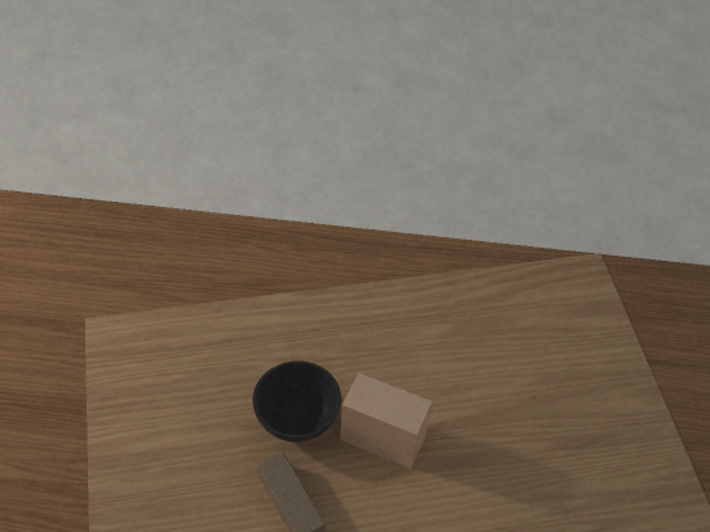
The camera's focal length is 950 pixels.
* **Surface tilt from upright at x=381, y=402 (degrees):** 90
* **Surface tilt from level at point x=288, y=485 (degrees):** 0
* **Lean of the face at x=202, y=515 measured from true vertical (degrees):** 90
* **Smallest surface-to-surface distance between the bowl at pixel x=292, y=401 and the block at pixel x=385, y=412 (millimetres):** 6
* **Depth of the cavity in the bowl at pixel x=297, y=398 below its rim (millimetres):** 40
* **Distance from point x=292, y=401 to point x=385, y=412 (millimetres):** 132
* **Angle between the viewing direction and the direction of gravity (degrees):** 38
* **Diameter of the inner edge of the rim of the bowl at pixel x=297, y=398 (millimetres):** 88
